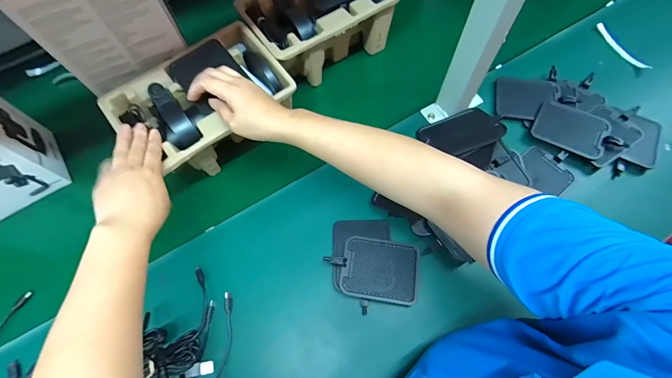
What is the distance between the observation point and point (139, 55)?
461 millimetres

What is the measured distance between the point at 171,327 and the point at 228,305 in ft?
0.255

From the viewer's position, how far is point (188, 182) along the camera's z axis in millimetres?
503

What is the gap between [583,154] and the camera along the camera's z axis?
1.565 ft

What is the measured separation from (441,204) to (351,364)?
0.225 metres

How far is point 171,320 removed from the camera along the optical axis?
1.394 ft

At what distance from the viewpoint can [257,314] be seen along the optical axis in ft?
1.391

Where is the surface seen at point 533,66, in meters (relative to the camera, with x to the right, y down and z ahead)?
(0.372, -0.232, 0.617)

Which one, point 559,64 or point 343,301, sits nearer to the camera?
point 343,301

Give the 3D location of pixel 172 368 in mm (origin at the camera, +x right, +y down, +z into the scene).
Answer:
(-189, 209, 381)

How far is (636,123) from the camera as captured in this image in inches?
19.65

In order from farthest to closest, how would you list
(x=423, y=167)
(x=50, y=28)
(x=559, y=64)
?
(x=559, y=64), (x=50, y=28), (x=423, y=167)

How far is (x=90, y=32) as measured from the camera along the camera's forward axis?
15.89 inches

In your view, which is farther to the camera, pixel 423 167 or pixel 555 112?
pixel 555 112

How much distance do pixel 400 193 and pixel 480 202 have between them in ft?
0.258

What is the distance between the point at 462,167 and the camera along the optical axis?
32.2 cm

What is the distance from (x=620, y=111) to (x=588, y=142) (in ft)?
0.288

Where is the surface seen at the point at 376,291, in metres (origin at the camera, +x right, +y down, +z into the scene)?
(0.052, 0.131, 0.417)

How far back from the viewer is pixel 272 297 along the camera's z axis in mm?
433

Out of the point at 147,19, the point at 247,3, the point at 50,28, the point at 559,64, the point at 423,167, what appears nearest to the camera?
the point at 423,167

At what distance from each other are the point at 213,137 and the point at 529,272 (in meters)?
0.371

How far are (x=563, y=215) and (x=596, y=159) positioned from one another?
30.0cm

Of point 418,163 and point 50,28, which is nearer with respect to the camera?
point 418,163
